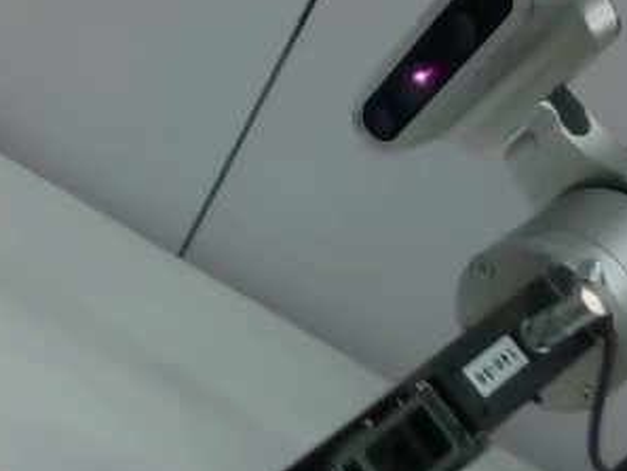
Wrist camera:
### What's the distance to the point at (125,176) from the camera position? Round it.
The photo places the point at (125,176) at a depth of 83 centimetres.

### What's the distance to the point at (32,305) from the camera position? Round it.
The photo places the point at (32,305) at a depth of 62 centimetres.

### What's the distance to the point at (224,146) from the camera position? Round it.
The photo places the point at (224,146) at a depth of 82 centimetres.

